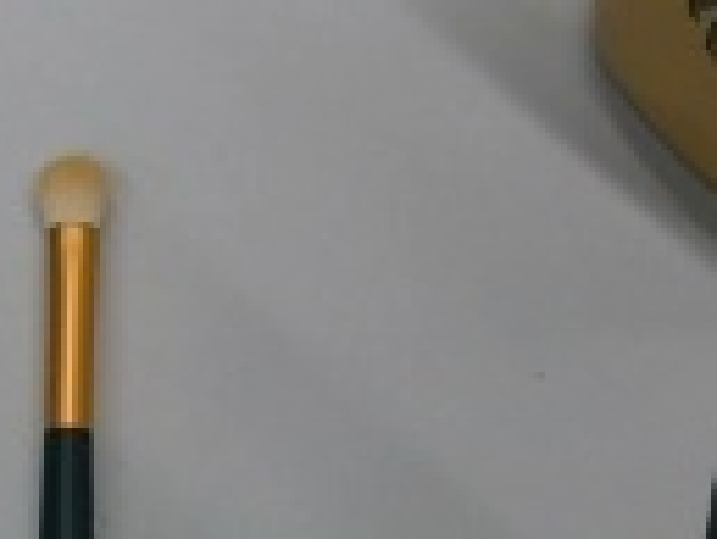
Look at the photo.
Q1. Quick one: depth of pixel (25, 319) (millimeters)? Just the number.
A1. 189

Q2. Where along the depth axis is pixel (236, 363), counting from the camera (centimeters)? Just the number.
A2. 19.4

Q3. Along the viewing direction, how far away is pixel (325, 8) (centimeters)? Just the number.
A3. 23.1

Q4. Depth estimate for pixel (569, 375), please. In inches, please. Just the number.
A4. 8.1

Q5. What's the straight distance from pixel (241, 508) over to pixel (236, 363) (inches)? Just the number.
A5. 0.9

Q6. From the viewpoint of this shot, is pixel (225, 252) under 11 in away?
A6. Yes.

